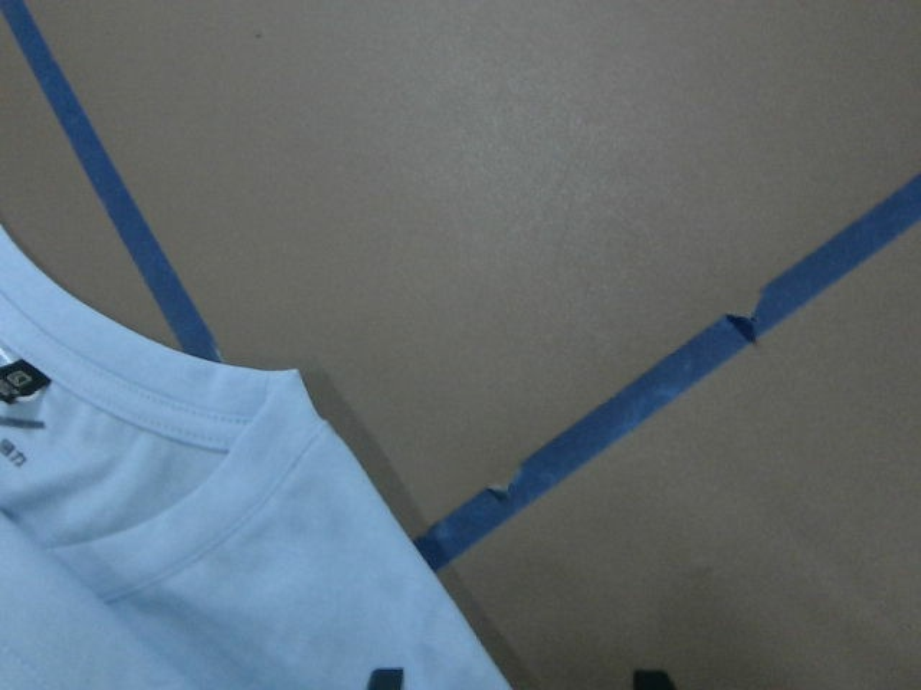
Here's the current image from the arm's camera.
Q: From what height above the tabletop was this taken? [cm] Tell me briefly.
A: The camera is at 17.8 cm.
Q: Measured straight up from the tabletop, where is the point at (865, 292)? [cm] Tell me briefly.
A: Its height is 0.0 cm.
